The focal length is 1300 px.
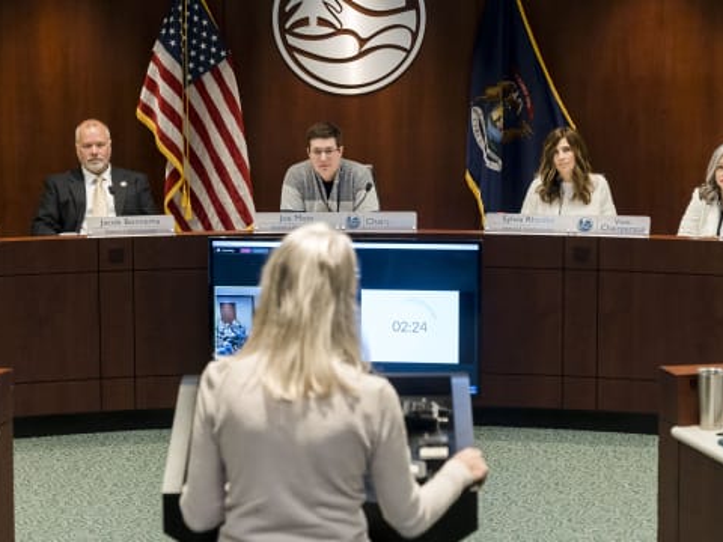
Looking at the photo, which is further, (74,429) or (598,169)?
(598,169)

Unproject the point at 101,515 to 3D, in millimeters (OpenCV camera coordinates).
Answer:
(-1046, 985, 5205)

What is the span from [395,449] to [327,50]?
6.44 m

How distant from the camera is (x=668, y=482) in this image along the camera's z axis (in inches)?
167

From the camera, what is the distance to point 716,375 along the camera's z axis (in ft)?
13.1

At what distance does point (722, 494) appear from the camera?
3.83 m

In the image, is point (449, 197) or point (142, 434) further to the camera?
point (449, 197)

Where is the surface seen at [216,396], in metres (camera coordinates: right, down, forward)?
(-0.28, 0.24, 2.46)

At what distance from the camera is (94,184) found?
698cm

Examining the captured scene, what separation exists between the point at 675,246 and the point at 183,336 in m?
2.47

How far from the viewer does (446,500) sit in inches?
104

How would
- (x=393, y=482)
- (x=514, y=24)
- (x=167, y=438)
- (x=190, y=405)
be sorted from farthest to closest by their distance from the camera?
(x=514, y=24), (x=167, y=438), (x=190, y=405), (x=393, y=482)

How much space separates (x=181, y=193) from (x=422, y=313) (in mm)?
3271

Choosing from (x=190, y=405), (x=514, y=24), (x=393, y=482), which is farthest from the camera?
(x=514, y=24)

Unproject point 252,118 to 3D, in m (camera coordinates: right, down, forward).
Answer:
(-0.73, -1.03, 8.73)

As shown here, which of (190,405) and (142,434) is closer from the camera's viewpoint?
(190,405)

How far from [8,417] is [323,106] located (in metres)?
5.01

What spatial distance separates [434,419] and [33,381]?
3.61 m

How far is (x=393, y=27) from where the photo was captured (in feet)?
28.3

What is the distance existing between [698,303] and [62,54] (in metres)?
4.45

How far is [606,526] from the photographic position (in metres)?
5.10

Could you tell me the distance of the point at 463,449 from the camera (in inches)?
118

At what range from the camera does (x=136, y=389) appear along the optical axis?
650cm
